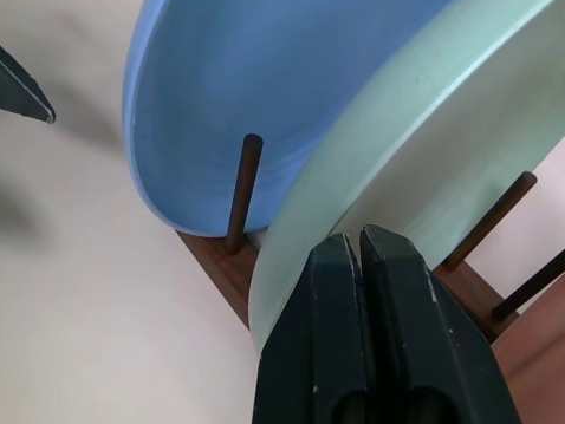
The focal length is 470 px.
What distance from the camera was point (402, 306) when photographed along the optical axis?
2.57 inches

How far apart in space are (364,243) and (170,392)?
165 mm

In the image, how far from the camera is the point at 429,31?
9.0 centimetres

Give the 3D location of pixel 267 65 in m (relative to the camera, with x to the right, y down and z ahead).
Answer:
(-0.006, -0.060, 0.191)

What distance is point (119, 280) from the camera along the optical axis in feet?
0.802

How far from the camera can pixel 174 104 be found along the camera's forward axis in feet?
0.553

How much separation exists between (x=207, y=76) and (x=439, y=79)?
113mm

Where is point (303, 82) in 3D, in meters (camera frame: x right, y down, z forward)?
(0.010, -0.058, 0.209)

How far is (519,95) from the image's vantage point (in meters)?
0.178

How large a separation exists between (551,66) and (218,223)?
155 mm

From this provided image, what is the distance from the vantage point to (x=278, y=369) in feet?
0.204

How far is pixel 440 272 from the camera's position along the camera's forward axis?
0.242 metres

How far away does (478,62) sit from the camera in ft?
0.255

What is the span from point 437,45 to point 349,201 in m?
0.033

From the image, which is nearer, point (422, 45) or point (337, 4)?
point (422, 45)

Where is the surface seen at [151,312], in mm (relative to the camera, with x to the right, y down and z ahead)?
(-65, 51, 238)

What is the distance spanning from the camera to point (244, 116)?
0.201m

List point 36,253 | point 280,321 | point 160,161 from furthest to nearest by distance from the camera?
point 36,253
point 160,161
point 280,321

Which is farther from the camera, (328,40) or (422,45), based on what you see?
(328,40)

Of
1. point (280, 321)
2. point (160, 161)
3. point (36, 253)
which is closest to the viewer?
point (280, 321)

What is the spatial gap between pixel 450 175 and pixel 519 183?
31 mm

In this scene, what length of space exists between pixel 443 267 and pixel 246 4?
0.162 m

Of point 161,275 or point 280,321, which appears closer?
point 280,321
